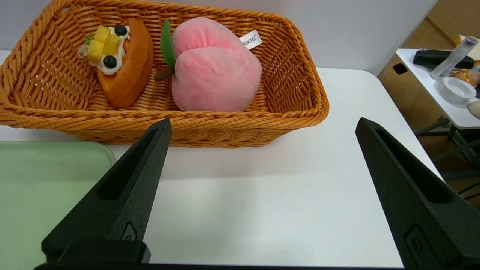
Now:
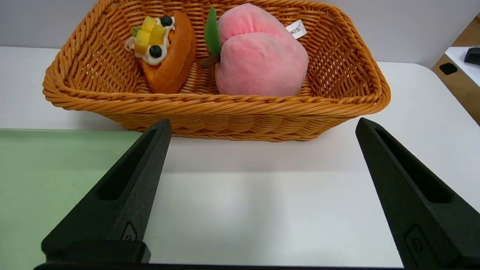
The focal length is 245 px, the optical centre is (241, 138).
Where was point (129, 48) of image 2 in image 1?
[82, 55]
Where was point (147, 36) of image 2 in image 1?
[100, 46]
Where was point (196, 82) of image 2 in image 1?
[155, 89]
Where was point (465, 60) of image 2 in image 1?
[414, 62]
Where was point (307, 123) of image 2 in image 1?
[257, 133]
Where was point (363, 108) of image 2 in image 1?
[304, 121]
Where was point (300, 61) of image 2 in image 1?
[252, 73]
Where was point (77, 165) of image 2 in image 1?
[30, 178]
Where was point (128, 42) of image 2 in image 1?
[81, 49]
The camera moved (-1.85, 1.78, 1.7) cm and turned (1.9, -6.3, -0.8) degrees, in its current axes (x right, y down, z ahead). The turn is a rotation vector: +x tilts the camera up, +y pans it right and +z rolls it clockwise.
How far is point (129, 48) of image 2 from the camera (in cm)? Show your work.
In image 1: (82, 55)
Lens distortion: small
Corrected for the turn = (82, 55) rotated by (-1.9, 6.3, 0.8) degrees = (120, 67)
Parallax in y = 67 − 48 = 19 px
Pixels from centre = 67 − 138 = -71 px
Depth = (focal length × move down − pixels from centre × move ahead) ÷ parallax = (245 × 1.78 − (-71) × 1.7) ÷ 19 = (436.1 − (-120.7)) ÷ 19 = 556.8 ÷ 19 = 29.3 cm
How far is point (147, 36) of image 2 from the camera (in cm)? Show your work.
In image 1: (100, 46)
Lens distortion: small
Corrected for the turn = (100, 46) rotated by (-1.9, 6.3, 0.8) degrees = (136, 58)
Parallax in y = 58 − 36 = 22 px
Pixels from centre = 58 − 138 = -80 px
Depth = (focal length × move down − pixels from centre × move ahead) ÷ parallax = (245 × 1.78 − (-80) × 1.7) ÷ 22 = (436.1 − (-136)) ÷ 22 = 572.1 ÷ 22 = 26.0 cm
